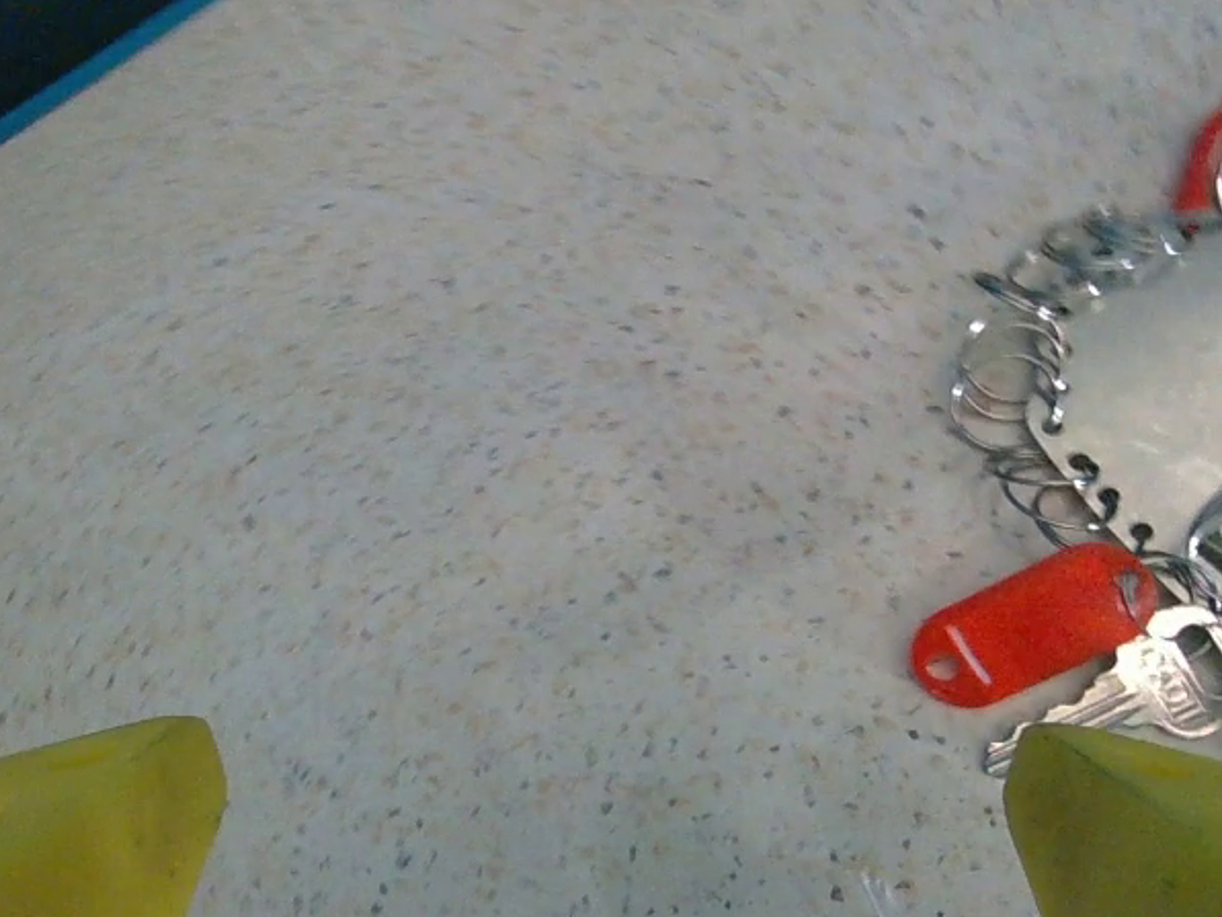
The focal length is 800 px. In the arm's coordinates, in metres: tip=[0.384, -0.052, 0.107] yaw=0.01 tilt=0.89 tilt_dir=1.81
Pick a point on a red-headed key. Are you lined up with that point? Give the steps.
Red-headed key: pixel (1034, 620)
Spot straight below the gripper: (729, 781)
Offset right in the image ≈ 0.064 m
Offset up in the image ≈ 0.029 m
Image right, in the arm's axes = (cos(yaw), sin(yaw)) = (cos(0.01), sin(0.01)) = (1.000, 0.010)
Image up, in the arm's axes = (-sin(yaw), cos(yaw)) = (-0.010, 1.000)
Move = offset right · image right + offset up · image up = 0.064 · (1.000, 0.010) + 0.029 · (-0.010, 1.000) = (0.064, 0.030) m
New position = tip + move = (0.384, -0.052) + (0.064, 0.030) = (0.448, -0.022) m
Length of the move = √(0.064² + 0.030²) = 0.071 m
Lined up (within 0.02 m)? 0.071 ≥ 0.02, so no
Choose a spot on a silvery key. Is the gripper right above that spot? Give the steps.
Silvery key: pixel (1153, 690)
Spot straight below the gripper: (729, 781)
Offset right in the image ≈ 0.087 m
Offset up in the image ≈ 0.017 m
Image right, in the arm's axes = (cos(yaw), sin(yaw)) = (cos(0.01), sin(0.01)) = (1.000, 0.010)
Image up, in the arm's axes = (-sin(yaw), cos(yaw)) = (-0.010, 1.000)
Move = offset right · image right + offset up · image up = 0.087 · (1.000, 0.010) + 0.017 · (-0.010, 1.000) = (0.087, 0.018) m
New position = tip + move = (0.384, -0.052) + (0.087, 0.018) = (0.471, -0.034) m
Length of the move = √(0.087² + 0.018²) = 0.089 m
Lined up (within 0.02 m)? 0.089 ≥ 0.02, so no
